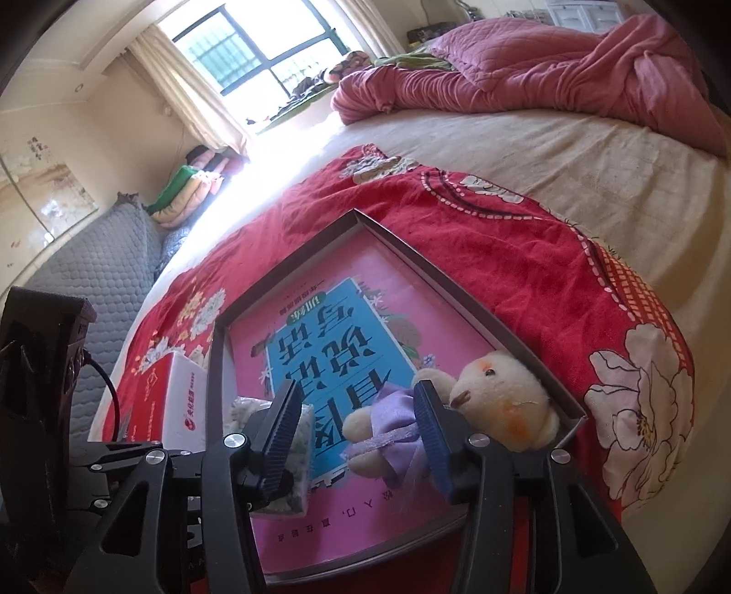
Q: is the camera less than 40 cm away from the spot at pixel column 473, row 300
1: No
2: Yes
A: 2: Yes
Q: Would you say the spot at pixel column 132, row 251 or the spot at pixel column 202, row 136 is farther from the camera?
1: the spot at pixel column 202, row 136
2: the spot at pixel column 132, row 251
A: 1: the spot at pixel column 202, row 136
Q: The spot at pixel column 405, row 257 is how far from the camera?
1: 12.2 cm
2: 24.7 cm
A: 2: 24.7 cm
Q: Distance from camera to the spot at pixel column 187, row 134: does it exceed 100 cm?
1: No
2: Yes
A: 2: Yes
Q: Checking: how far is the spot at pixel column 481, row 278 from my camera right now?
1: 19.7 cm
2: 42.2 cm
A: 1: 19.7 cm
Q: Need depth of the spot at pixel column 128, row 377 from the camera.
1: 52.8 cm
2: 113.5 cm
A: 1: 52.8 cm
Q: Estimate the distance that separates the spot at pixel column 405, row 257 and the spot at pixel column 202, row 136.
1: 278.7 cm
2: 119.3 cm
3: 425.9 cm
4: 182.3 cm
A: 1: 278.7 cm
